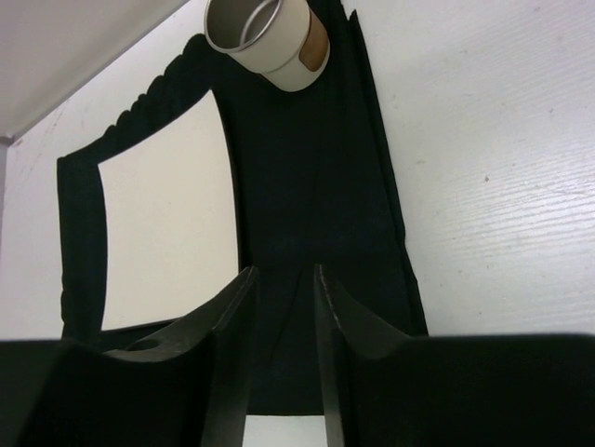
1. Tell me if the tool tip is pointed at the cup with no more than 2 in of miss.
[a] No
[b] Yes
b
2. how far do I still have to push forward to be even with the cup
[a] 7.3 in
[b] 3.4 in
a
